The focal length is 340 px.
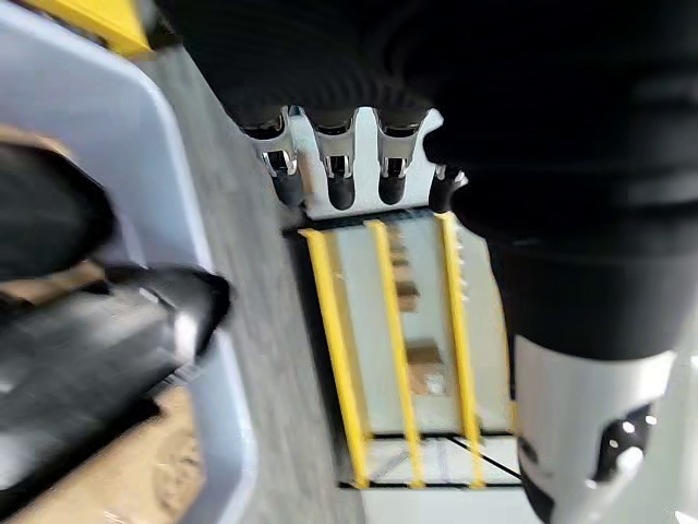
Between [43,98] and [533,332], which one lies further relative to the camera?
[43,98]

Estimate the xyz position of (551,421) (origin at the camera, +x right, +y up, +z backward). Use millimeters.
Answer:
(47, -34, -83)

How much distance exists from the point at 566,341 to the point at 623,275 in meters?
0.02

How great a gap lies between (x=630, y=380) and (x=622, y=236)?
0.03 m

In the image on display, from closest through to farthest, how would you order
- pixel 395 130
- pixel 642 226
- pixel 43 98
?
pixel 642 226 < pixel 395 130 < pixel 43 98

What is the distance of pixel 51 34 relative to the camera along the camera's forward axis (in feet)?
0.93

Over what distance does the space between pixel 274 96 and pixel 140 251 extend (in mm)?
425

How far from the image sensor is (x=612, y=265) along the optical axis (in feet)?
0.20

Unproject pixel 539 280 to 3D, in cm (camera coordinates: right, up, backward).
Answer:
(3.7, 0.0, -6.9)

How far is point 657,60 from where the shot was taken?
0.05 metres

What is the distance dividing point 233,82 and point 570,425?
12.0cm

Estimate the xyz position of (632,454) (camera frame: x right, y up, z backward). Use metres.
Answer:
(0.063, -0.040, -0.079)

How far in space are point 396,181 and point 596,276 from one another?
149 mm

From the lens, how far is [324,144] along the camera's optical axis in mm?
151

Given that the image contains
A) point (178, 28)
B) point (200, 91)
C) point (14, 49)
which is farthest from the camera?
point (200, 91)

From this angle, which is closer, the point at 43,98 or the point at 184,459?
the point at 43,98

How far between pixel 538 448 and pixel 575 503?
19 mm

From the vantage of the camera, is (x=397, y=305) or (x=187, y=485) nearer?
(x=187, y=485)

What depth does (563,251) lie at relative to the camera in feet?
0.21

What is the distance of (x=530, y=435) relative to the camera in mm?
90

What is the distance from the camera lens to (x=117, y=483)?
332 millimetres

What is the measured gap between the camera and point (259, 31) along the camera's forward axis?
0.07m

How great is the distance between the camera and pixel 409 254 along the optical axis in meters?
1.71
